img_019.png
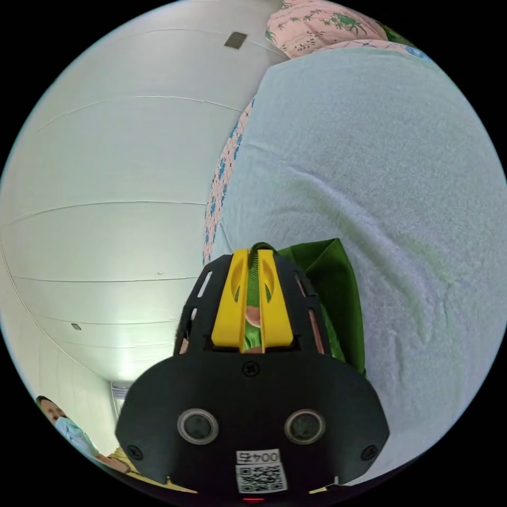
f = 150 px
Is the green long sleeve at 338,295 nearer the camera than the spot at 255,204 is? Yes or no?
yes

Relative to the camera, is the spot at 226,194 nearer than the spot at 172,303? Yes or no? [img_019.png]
yes

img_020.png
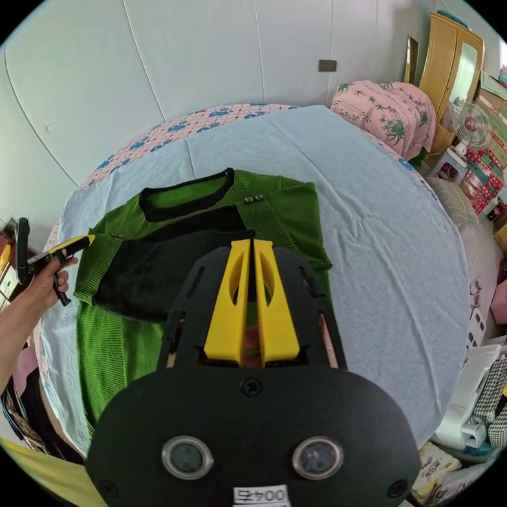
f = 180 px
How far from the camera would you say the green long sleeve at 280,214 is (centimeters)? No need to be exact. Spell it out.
thirty-six centimetres

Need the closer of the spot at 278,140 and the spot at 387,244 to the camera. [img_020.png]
the spot at 387,244

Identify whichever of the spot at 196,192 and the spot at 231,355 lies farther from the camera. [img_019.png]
the spot at 196,192

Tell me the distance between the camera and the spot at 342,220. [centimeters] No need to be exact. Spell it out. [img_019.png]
sixteen centimetres

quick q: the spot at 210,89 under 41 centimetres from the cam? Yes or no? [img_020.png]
no

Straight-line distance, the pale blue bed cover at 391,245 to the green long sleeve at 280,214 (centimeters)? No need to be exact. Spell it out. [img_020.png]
twenty-six centimetres

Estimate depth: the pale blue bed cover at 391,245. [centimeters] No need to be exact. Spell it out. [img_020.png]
thirty-two centimetres

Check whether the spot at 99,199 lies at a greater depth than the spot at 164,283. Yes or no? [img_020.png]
yes

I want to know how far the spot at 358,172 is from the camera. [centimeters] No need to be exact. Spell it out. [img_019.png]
thirteen centimetres

